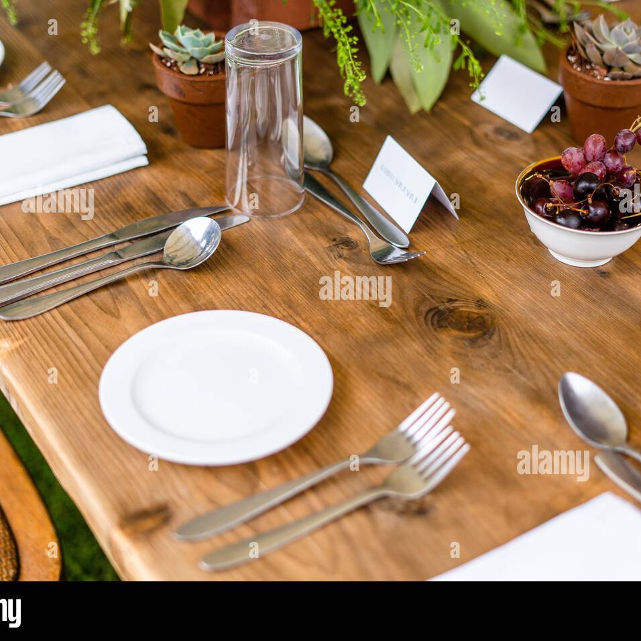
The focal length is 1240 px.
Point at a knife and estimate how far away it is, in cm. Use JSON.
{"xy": [88, 266], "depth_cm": 95.2}
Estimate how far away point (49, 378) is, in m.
0.865
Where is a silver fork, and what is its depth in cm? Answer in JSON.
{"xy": [289, 489], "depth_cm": 78.2}
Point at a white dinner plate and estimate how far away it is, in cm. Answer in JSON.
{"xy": [215, 386], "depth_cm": 84.0}
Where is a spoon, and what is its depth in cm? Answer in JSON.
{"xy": [172, 257], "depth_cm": 96.5}
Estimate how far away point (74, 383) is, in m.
0.862
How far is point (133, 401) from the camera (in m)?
0.820
